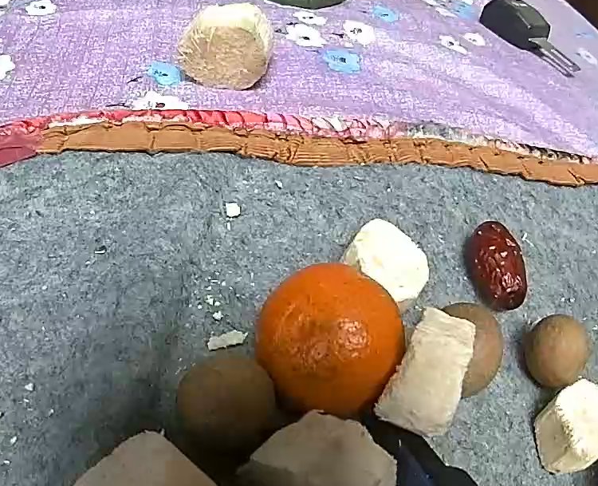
Determine the distance from the surface at (324, 43) to the round orange mandarin at pixel (329, 340). Answer: Roughly 20.3 cm
which one is more distant the surface at (78, 440) or the surface at (243, 223) Answer: The surface at (243, 223)
Please tell me the depth of the round orange mandarin at pixel (329, 340) as seen from the camera. Answer: Roughly 10.0 cm
How much distance separates the camera from the grey felt mat at pixel (38, 308)? Answer: Roughly 11.5 cm
what's the real distance the grey felt mat at pixel (38, 308) to the surface at (22, 112) Answer: Roughly 10.2 cm
Checking: how far is the surface at (165, 298) from my camera right now? Answer: Roughly 12.7 cm
How far does the camera sit from the surface at (332, 304)? Answer: Roughly 10.4 cm
is the camera less than 7 cm away from the surface at (22, 112) Answer: No
